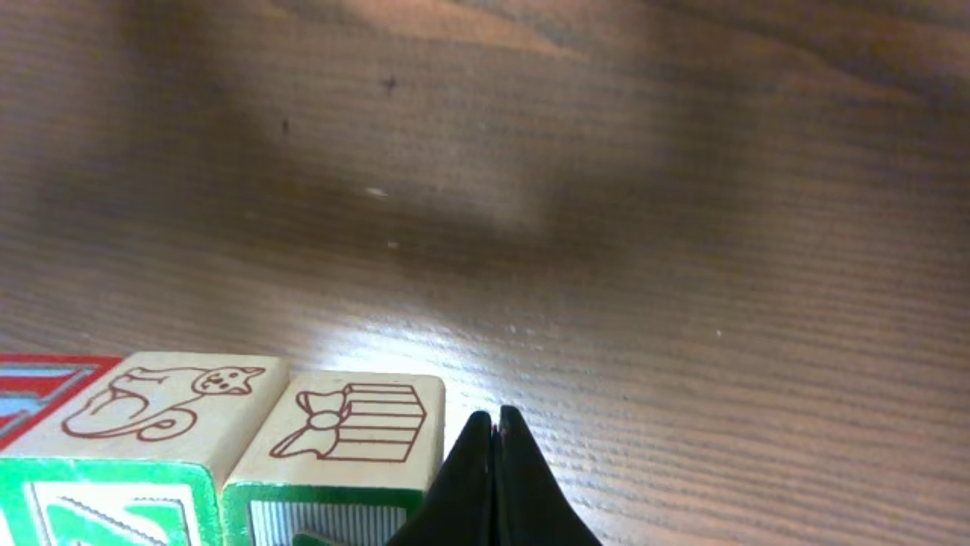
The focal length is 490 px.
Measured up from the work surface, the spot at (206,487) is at 9 cm.
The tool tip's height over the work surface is 6 cm.
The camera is 16 cm above the work surface.
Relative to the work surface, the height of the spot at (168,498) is 9 cm.
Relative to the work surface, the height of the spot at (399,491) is 8 cm.
